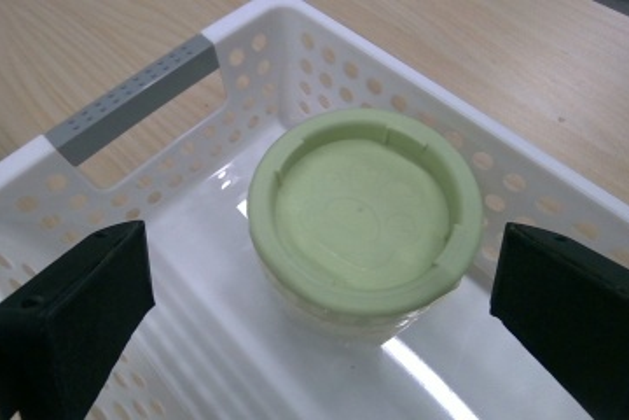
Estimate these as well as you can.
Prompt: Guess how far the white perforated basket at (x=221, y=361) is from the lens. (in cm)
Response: ~17.9 cm

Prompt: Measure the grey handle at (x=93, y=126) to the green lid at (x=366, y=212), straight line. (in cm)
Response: ~11.3 cm

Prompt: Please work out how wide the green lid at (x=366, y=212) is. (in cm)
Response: ~7.7 cm

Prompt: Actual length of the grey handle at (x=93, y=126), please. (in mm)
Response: ~78 mm

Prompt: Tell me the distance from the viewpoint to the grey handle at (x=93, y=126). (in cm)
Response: ~15.3 cm

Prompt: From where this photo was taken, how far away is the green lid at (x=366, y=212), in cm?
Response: ~13.7 cm

